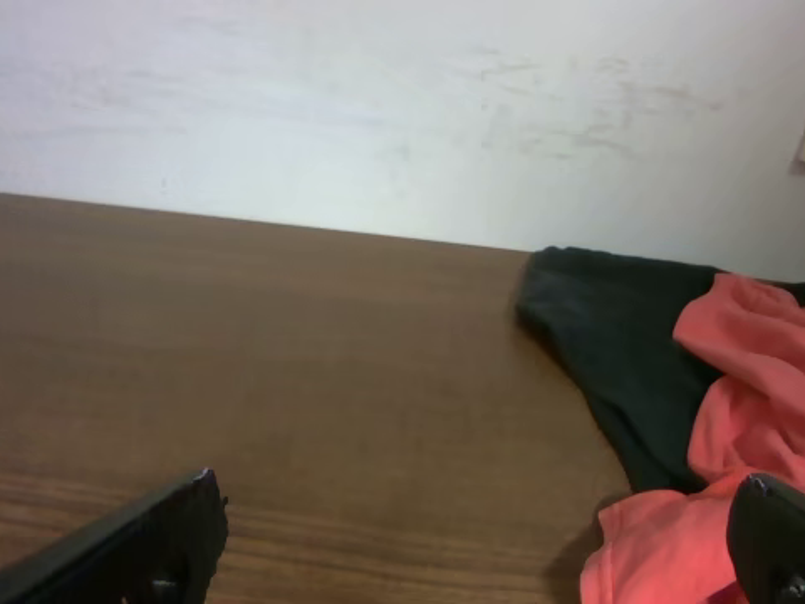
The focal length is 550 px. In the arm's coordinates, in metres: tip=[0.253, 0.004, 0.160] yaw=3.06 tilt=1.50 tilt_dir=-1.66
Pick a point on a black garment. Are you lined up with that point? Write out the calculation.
Black garment: pixel (602, 301)
Where the gripper would land if lowered straight down: below the picture
Gap right in the picture: about 0.135 m
Gap up in the picture: about 0.392 m
Picture right, in the arm's axes = (cos(yaw), sin(yaw)) = (cos(3.06), sin(3.06)) = (-0.997, 0.082)
Picture up, in the arm's axes = (-sin(yaw), cos(yaw)) = (-0.082, -0.997)
Move = gap right * picture right + gap up * picture up = 0.135 * (-0.997, 0.082) + 0.392 * (-0.082, -0.997) = (-0.167, -0.380) m
New position = tip + move = (0.253, 0.004) + (-0.167, -0.380) = (0.086, -0.376) m
Length of the move = sqrt((-0.167)^2 + (-0.380)^2) = 0.415 m
Lined up (within 0.02 m)? 0.415 >= 0.02, so no
